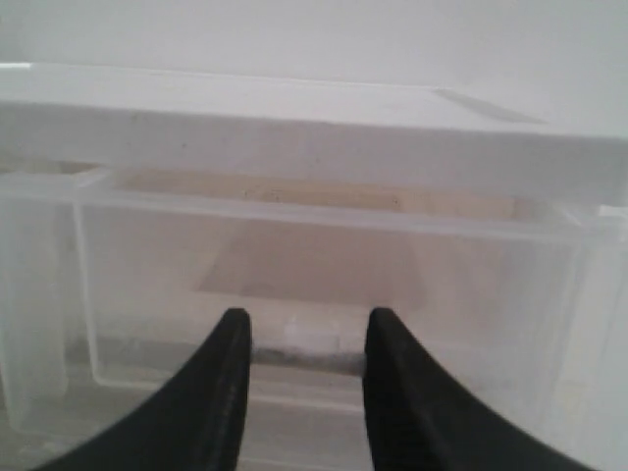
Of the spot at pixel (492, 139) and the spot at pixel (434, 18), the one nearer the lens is the spot at pixel (492, 139).
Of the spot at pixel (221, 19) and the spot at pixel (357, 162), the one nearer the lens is the spot at pixel (357, 162).
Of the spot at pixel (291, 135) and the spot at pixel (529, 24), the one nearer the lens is the spot at pixel (291, 135).
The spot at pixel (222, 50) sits 37.7cm from the camera.
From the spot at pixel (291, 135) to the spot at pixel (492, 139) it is 5.5cm.
